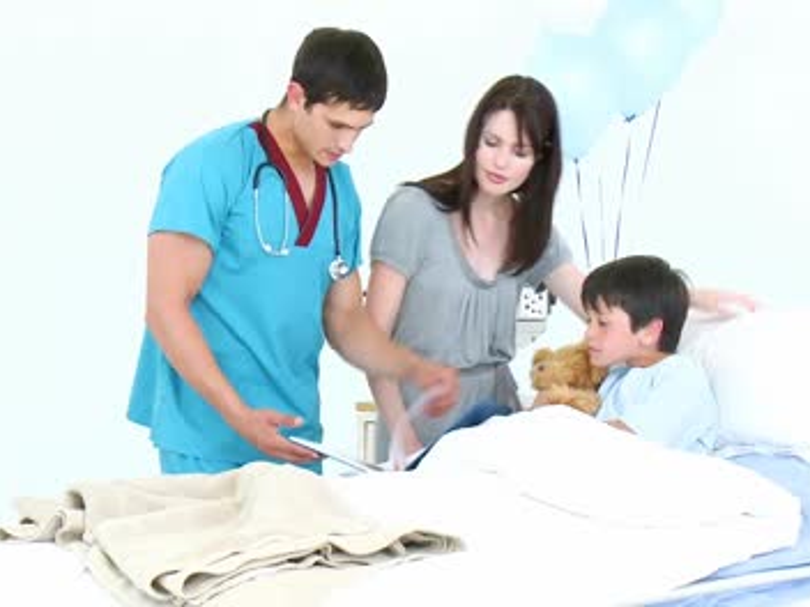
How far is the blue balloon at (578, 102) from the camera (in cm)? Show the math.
Opposite edges: (542, 34), (588, 149)
Physical size ≈ 32.9 cm
Size in the image = √((588 − 542)² + (149 − 34)²) = 124 px
Focal length ≈ 1420 px
Distance = focal length × physical size / size in the image = 1420 × 32.9 / 124 = 376.8 cm
